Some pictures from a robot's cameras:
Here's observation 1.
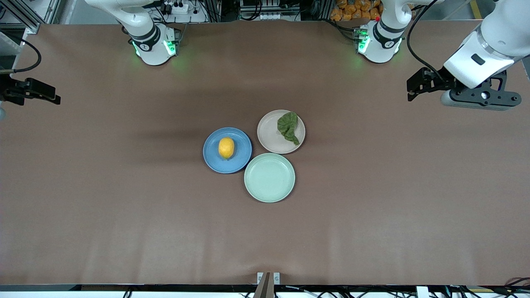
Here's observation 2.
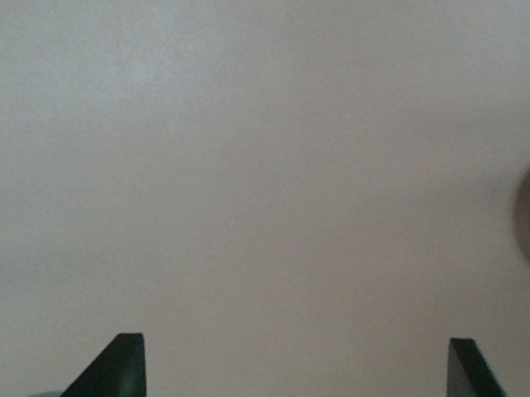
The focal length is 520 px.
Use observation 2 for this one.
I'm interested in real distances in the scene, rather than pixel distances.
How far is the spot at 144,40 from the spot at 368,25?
25.6 centimetres

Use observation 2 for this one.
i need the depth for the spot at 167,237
65.1 centimetres

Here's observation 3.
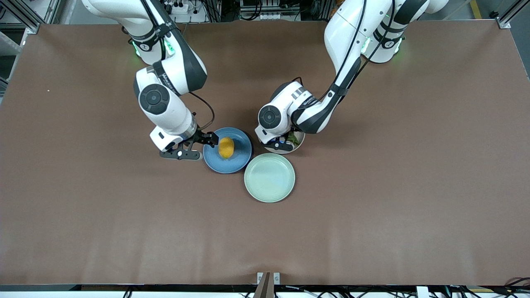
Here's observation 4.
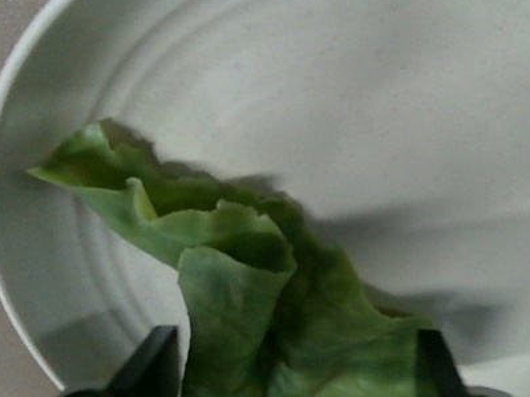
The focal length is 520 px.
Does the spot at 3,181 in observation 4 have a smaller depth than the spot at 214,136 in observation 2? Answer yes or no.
Yes

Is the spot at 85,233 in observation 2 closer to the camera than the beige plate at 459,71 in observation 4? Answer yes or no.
No

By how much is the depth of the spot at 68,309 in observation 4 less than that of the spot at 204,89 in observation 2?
43.7 centimetres

